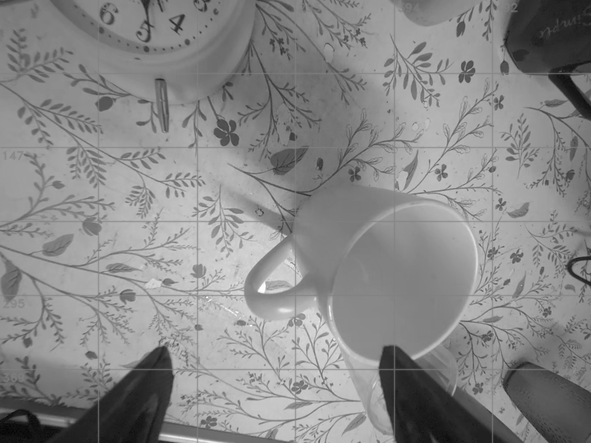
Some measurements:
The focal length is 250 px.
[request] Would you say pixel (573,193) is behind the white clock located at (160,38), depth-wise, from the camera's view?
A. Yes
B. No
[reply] A
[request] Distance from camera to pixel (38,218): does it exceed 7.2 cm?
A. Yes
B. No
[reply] A
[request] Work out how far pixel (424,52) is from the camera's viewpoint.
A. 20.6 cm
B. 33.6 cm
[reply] A
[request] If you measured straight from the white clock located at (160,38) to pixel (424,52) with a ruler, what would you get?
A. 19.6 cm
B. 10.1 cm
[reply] A
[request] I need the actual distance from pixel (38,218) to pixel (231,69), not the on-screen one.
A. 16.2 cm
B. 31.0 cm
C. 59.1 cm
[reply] A
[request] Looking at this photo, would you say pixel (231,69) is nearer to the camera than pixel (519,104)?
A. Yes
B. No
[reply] A
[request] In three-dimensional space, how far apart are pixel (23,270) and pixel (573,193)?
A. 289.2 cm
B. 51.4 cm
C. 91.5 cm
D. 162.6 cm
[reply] B
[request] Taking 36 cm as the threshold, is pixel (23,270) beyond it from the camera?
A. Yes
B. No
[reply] B
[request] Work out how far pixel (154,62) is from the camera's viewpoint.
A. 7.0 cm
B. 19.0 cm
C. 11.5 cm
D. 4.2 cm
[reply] C
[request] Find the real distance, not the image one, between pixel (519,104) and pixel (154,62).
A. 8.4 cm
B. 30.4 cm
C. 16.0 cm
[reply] B
